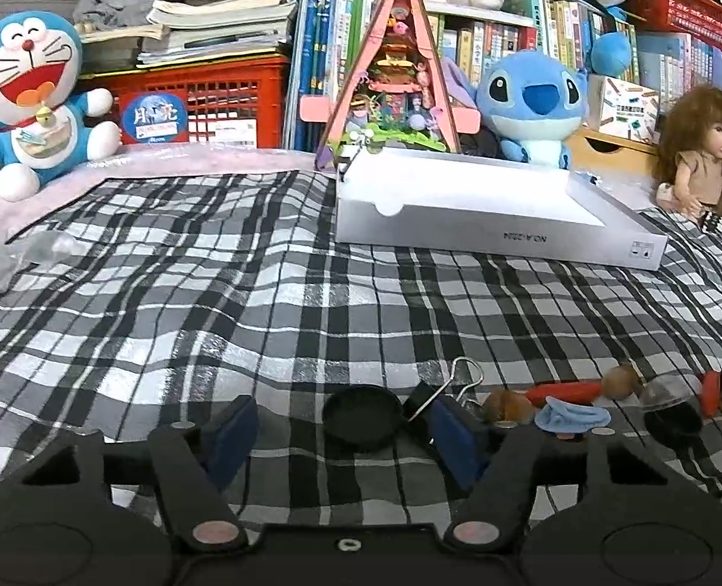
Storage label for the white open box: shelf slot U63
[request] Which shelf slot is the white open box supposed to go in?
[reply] The white open box should go in shelf slot U63.
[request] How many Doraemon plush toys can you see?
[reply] Just one
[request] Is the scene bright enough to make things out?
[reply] Yes, the scene is brightly lit and most things are easy to make out.
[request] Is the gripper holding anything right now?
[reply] No, it doesn't appear to be holding anything
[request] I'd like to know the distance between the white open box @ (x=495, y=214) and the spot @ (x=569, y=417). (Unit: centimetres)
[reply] 18.2 cm
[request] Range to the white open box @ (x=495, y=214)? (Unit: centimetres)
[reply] 31.9 cm
